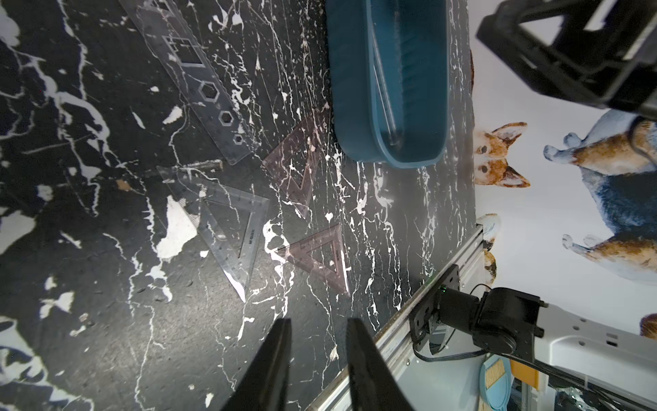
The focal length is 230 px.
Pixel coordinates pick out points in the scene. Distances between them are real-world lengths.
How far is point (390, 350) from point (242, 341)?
0.26 m

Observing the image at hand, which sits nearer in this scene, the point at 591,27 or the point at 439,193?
the point at 591,27

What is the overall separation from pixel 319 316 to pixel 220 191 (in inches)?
6.59

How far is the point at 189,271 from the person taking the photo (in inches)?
6.68

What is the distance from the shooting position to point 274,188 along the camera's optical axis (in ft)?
0.70

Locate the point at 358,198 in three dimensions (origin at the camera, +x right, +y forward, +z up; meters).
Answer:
(0.048, 0.291, 0.003)

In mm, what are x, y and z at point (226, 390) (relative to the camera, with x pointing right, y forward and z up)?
(-79, 191, -148)

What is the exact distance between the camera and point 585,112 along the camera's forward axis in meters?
0.45

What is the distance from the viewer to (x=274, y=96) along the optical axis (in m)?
0.21

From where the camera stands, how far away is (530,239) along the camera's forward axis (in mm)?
569

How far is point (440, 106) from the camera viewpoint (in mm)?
300

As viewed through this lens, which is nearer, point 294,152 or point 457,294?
point 294,152

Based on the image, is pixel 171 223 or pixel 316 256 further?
pixel 316 256

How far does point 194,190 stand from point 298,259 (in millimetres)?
113

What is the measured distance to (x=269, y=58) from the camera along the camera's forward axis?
0.669 feet

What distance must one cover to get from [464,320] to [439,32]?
420mm

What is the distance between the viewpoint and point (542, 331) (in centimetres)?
32.0
